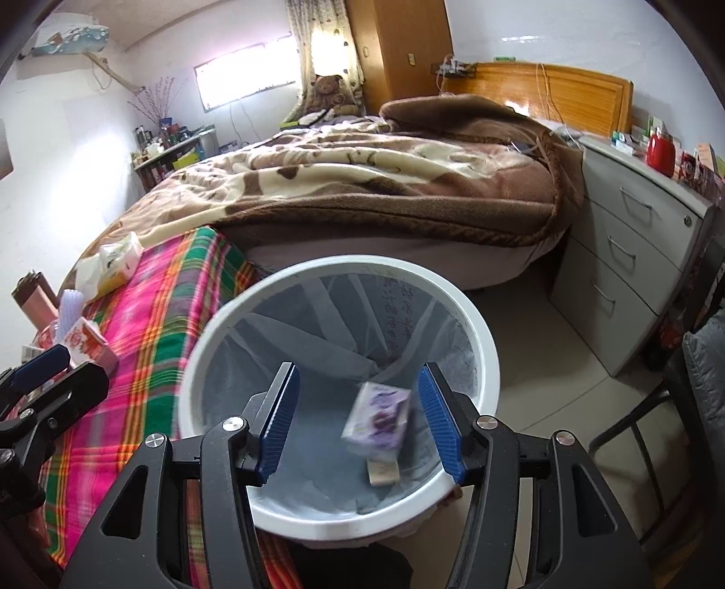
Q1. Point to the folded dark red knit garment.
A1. Folded dark red knit garment not found.

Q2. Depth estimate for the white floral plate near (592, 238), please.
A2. No white floral plate in this image.

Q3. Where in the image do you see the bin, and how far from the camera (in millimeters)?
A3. (485, 349), 171 mm

